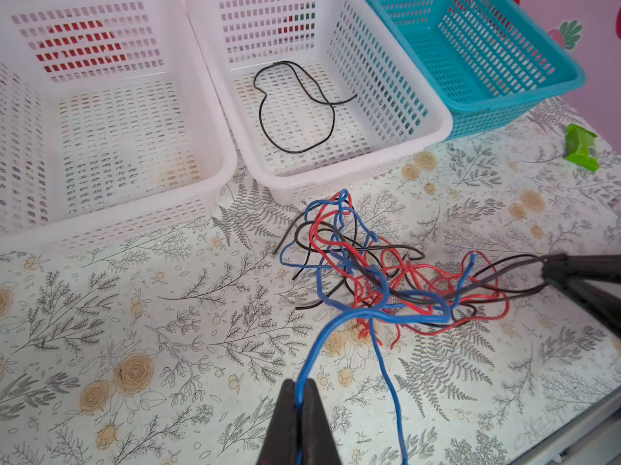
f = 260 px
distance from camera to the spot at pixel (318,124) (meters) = 0.437
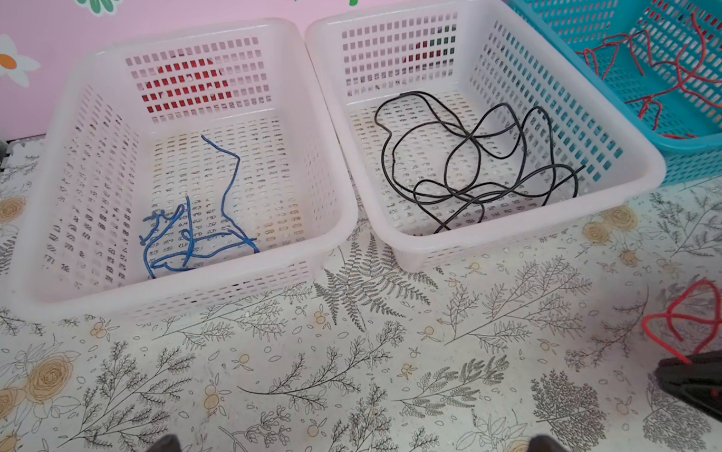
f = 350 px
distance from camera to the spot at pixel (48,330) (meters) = 0.349
